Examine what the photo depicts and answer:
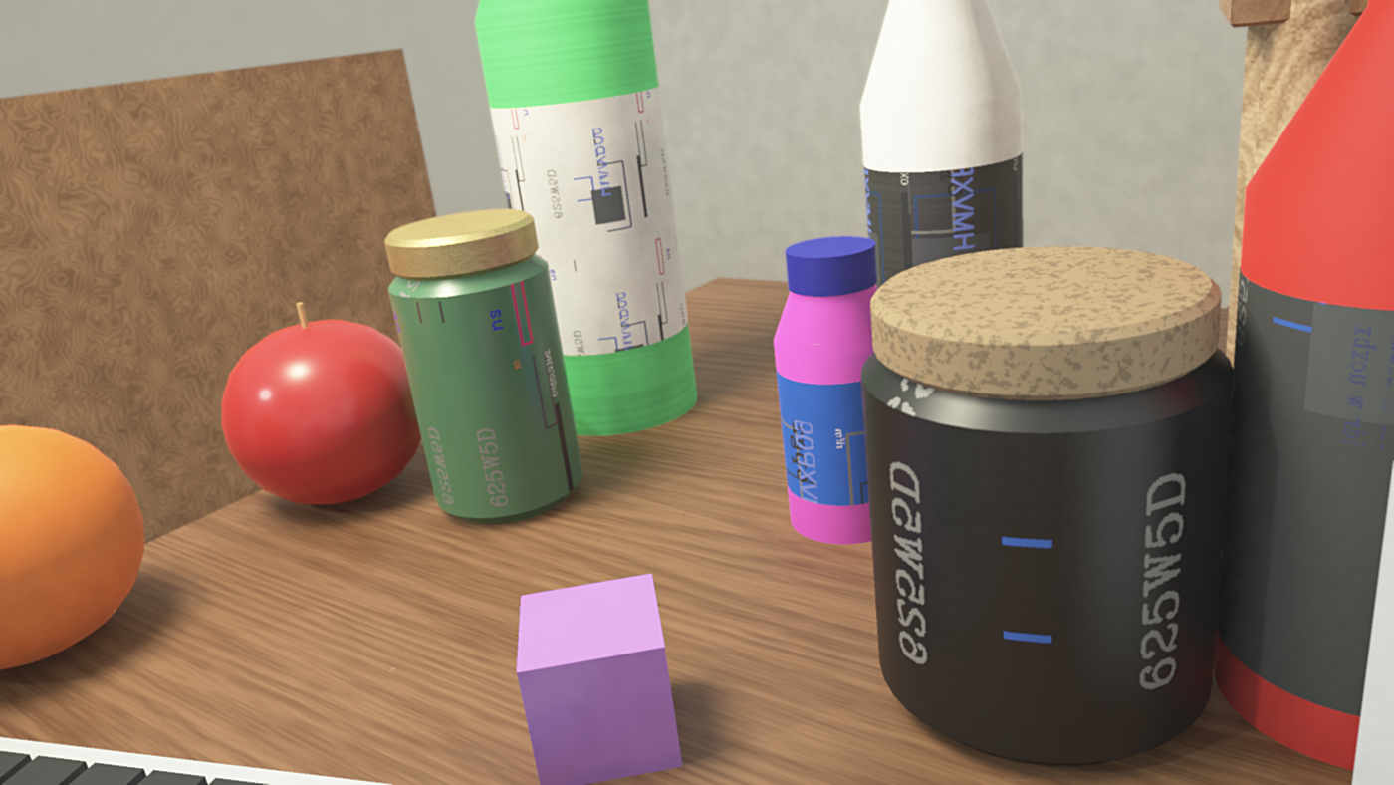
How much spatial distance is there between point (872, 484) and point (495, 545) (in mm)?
183

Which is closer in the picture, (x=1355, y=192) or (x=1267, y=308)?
(x=1355, y=192)

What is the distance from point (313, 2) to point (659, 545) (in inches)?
121.77

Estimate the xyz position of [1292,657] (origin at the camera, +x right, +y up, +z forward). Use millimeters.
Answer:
(137, -61, 238)

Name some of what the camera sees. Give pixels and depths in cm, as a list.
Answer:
- block (596,682): 25.3 cm

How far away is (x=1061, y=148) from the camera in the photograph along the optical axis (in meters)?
2.83

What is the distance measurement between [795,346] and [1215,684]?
6.15 inches

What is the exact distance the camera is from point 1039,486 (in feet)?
0.71

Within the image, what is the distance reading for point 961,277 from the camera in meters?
0.26

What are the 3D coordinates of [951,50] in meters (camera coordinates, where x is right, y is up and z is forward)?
(0.091, 0.122, 0.368)

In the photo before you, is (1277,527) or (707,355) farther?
(707,355)

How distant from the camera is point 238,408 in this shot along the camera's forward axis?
40.8 cm

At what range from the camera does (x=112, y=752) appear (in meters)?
0.27

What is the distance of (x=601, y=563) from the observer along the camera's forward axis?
1.208 feet

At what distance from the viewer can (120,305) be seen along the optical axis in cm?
70.5

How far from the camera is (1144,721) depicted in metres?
0.24

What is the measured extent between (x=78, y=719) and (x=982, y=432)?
28.2 cm

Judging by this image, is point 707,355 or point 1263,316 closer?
point 1263,316
